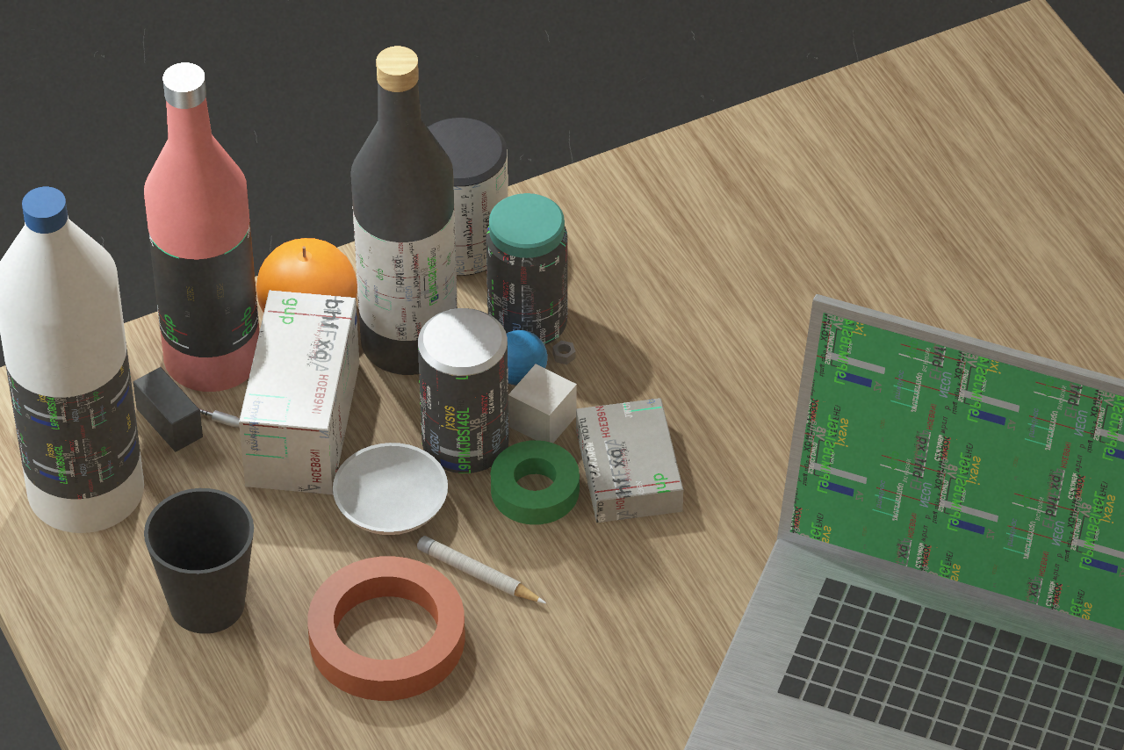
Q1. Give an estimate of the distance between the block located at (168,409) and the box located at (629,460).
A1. Estimated: 0.35 m.

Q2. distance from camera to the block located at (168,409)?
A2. It's roughly 2.89 m from the lens.

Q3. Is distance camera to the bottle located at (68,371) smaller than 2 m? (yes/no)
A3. no

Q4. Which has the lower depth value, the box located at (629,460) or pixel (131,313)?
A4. Should be the box located at (629,460).

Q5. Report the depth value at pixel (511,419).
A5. 2.91 m or so.

